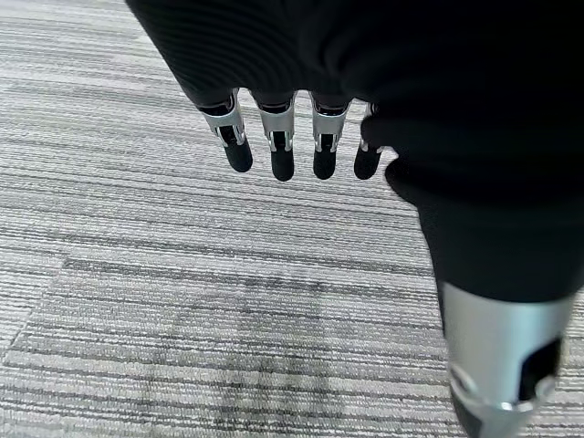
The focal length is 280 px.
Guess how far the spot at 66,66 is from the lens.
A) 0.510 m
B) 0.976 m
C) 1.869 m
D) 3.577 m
A
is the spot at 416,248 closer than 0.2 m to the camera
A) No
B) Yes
A
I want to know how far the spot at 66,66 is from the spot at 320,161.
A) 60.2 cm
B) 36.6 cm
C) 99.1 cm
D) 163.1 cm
A
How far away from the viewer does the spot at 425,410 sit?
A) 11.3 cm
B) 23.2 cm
B
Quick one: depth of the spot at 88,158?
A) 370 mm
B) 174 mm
A
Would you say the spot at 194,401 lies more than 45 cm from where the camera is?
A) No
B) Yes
A
